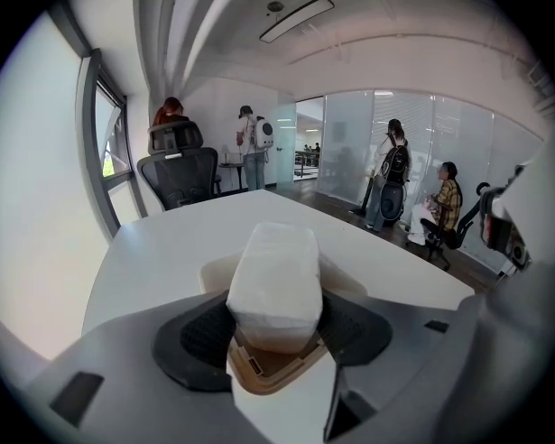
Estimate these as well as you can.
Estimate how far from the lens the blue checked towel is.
The camera can't see the blue checked towel from here.
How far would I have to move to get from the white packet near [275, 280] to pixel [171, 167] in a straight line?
approx. 0.974 m
